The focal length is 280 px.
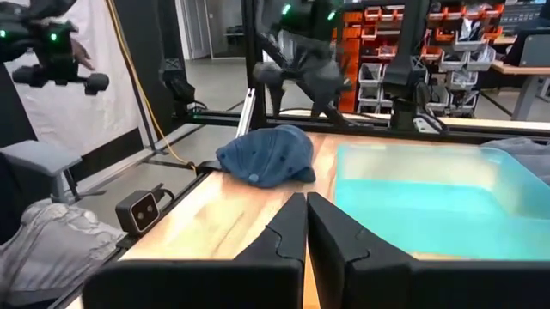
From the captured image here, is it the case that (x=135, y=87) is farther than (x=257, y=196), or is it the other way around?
(x=135, y=87)

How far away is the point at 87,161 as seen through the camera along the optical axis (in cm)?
211.7

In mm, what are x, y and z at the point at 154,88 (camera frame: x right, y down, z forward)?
(-1139, -637, 2612)

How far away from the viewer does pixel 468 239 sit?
1.042 feet

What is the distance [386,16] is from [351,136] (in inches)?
68.24

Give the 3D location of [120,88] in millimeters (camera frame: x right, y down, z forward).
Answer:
(-1276, -559, 2285)

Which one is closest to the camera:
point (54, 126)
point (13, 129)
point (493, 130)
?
point (493, 130)

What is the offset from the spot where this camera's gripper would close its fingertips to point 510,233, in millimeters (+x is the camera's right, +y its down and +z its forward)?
(245, 66, 191)

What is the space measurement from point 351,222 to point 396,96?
2.030 ft

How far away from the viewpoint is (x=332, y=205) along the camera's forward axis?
0.091 meters

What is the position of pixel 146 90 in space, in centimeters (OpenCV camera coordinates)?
(-117.4, -60.2, 252.9)

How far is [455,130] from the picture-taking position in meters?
0.644

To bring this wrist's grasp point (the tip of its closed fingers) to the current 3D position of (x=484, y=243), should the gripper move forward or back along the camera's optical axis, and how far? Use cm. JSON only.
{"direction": "forward", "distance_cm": 20.4}

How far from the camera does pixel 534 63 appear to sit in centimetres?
170.6

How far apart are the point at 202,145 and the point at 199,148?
9.1 centimetres

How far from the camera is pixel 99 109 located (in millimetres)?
2136

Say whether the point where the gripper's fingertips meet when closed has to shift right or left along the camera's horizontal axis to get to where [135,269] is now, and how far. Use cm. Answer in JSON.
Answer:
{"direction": "left", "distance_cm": 2.8}

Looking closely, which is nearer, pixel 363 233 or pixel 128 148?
pixel 363 233

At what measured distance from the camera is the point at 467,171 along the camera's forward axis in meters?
0.459

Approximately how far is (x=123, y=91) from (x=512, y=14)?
4.430m

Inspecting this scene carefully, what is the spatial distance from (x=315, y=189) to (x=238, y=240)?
16.8 centimetres

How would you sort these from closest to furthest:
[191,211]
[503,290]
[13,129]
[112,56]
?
[503,290]
[191,211]
[13,129]
[112,56]

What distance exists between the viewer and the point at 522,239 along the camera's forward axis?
11.74 inches

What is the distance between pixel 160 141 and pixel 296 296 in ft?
9.524

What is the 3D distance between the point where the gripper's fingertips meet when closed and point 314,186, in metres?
0.381

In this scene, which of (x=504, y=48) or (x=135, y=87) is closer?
(x=504, y=48)

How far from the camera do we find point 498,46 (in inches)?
74.16
